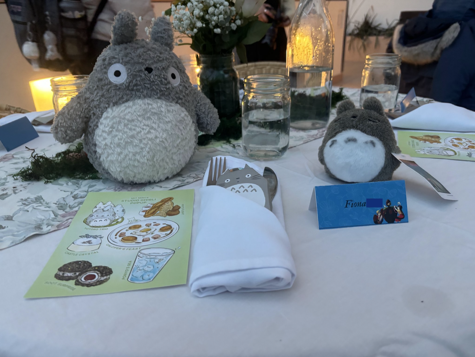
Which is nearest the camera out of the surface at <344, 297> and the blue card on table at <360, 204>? the surface at <344, 297>
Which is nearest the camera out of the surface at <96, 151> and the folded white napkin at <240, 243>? the folded white napkin at <240, 243>
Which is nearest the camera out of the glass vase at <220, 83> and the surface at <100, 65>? the surface at <100, 65>
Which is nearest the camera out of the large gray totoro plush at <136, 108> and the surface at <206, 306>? the surface at <206, 306>
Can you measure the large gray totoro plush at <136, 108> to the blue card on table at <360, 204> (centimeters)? approx. 30.6 centimeters
